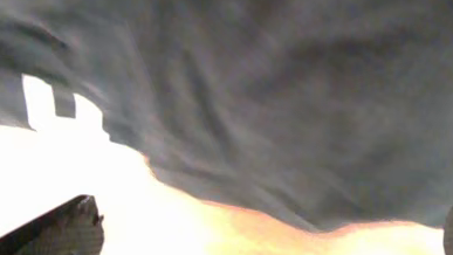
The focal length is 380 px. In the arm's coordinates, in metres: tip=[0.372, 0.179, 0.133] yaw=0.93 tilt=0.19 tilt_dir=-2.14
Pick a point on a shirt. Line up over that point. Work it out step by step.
Shirt: at (310, 43)
Where the gripper would land: (321, 34)
Offset right in the image ≈ -0.006 m
Offset up in the image ≈ -0.006 m
Image right, in the arm's axes = (cos(yaw), sin(yaw)) = (cos(0.93), sin(0.93)) = (0.598, 0.802)
Image up, in the arm's axes = (-sin(yaw), cos(yaw)) = (-0.802, 0.598)
Move = offset right × image right + offset up × image up = -0.006 × (0.598, 0.802) + (-0.006) × (-0.802, 0.598) = (0.001, -0.008) m
New position = tip + move = (0.372, 0.179) + (0.001, -0.008) = (0.373, 0.171) m
Distance to move = √(0.001² + (-0.008)²) = 0.008 m
Lined up before moving (within 0.02 m)? 0.008 < 0.02, so yes
